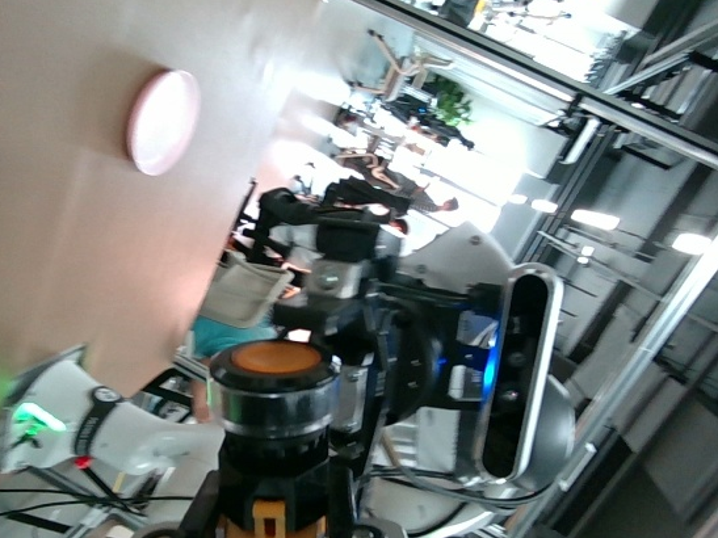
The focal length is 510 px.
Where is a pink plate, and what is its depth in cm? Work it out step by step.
Pixel: (164, 114)
Opposite edges: (145, 172), (179, 70)
Span in the image = sqrt((179 - 145)**2 + (172 - 70)**2) = 108 px
Real span ~ 17.9 cm
Depth = focal length * real span / span in the image = 510 * 17.9 / 108 = 84.5 cm
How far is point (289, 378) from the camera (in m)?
0.14
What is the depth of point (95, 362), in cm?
108.6
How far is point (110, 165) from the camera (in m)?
0.80
